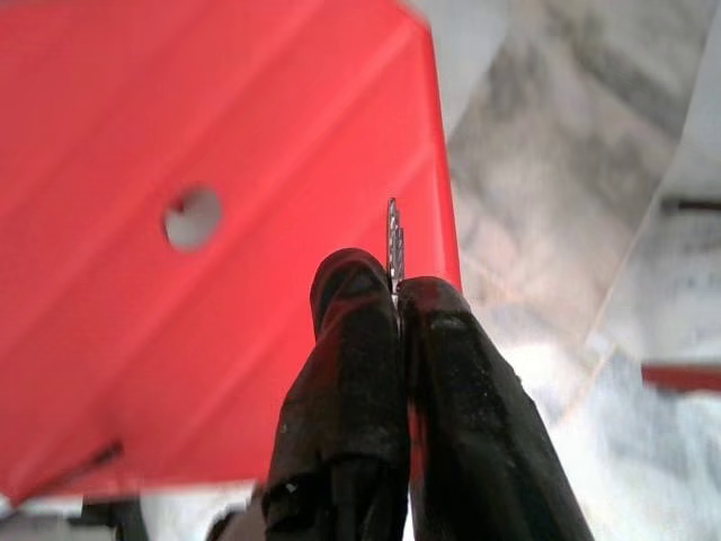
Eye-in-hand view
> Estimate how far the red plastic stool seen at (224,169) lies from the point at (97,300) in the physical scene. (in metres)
Approximately 0.089 meters.
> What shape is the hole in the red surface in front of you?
The hole is round.
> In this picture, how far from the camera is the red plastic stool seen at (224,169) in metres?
Approximately 0.230 meters.
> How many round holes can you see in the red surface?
Just one.
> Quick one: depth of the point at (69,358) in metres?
Approximately 0.218 meters.
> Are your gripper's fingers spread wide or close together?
The fingers are close together, nearly touching at the tips.
